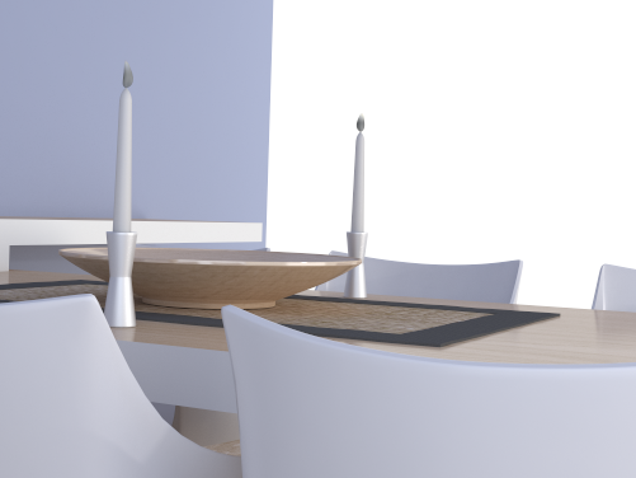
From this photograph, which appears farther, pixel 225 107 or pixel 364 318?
pixel 225 107

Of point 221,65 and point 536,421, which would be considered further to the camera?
point 221,65

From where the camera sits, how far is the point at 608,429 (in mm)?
787

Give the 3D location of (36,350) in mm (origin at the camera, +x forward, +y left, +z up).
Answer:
(1030, 262, -104)

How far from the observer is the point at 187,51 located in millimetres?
4091

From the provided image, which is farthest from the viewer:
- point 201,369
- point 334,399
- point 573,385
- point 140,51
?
point 140,51

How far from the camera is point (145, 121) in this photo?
3867 mm

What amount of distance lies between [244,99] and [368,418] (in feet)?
12.2

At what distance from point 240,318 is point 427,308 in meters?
1.01

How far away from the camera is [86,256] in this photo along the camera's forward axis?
5.43ft

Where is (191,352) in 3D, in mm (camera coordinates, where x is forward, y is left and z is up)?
(1259, 143, -128)

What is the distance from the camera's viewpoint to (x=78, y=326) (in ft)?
3.37

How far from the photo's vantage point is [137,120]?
3.82m

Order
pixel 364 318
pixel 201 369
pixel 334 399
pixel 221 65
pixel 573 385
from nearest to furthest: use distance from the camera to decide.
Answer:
pixel 573 385 → pixel 334 399 → pixel 201 369 → pixel 364 318 → pixel 221 65

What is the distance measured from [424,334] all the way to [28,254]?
83.6 inches

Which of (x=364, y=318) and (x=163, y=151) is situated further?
(x=163, y=151)

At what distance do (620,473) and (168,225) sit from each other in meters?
2.49

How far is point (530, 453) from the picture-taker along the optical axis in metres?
0.80

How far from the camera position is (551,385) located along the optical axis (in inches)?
31.1

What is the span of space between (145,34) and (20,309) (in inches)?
116

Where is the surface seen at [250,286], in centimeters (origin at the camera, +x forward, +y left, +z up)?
(167, 10, -7)

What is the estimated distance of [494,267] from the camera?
241 centimetres

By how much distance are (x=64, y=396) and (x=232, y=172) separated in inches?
134
